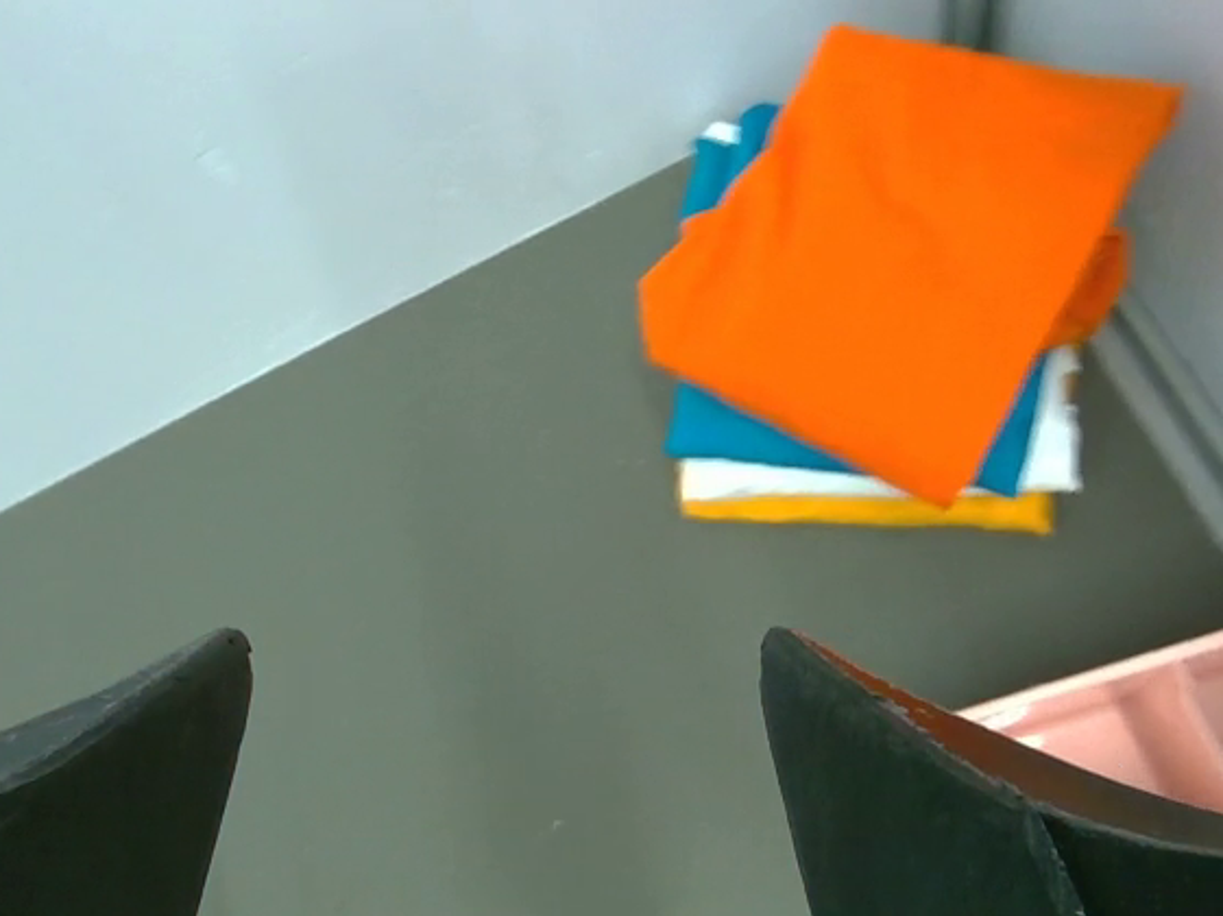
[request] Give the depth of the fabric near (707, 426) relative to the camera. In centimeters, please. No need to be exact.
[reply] About 42 cm.
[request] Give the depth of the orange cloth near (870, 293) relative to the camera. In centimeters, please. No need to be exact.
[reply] About 36 cm.
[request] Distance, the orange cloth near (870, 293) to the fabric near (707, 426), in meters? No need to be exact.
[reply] About 0.10 m.
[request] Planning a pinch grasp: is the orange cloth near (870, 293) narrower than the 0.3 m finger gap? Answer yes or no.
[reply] Yes.
